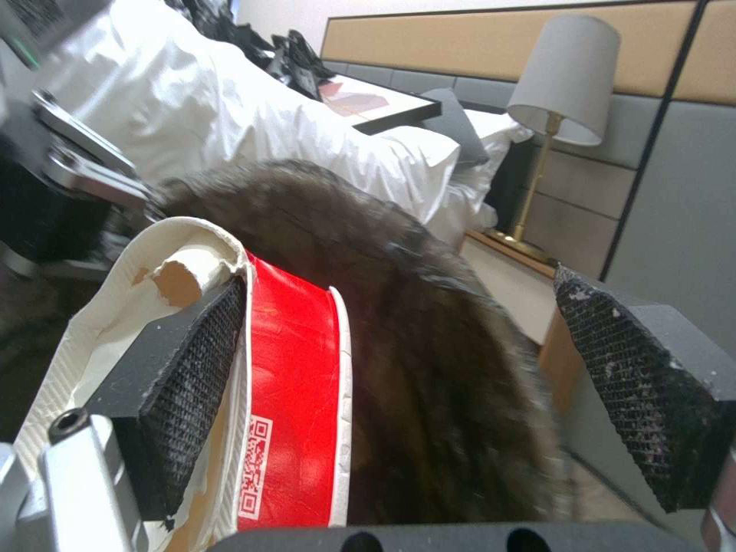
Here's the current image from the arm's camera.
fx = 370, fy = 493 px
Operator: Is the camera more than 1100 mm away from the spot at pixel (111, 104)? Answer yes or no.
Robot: no
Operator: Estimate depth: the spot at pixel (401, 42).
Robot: 209.3 cm from the camera.
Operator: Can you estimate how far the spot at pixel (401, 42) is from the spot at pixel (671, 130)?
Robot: Looks like 142.9 cm.
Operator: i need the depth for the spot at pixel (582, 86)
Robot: It's about 106.7 cm away.
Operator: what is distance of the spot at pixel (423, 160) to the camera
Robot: Roughly 96.9 cm from the viewpoint.
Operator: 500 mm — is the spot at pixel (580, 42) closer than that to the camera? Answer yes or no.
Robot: no
